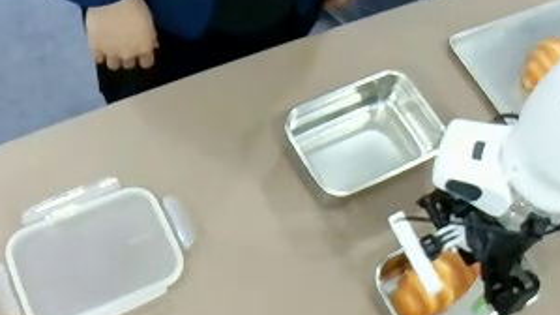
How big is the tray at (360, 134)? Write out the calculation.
Real size ≈ 17.6 cm
Edge pixels: (301, 163), (426, 103)
Size in the image = √((426 − 301)² + (163 − 103)²) = 139 px
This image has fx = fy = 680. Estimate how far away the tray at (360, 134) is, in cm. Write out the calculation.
Depth = focal length × real size / size in the image = 680 × 17.6 / 139 = 86.1 cm
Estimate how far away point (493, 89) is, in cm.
91.5
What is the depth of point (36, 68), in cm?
192.3
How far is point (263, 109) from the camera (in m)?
0.86
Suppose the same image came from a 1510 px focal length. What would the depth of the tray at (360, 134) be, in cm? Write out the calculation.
Depth = focal length × real size / size in the image = 1510 × 17.6 / 139 = 191.2 cm
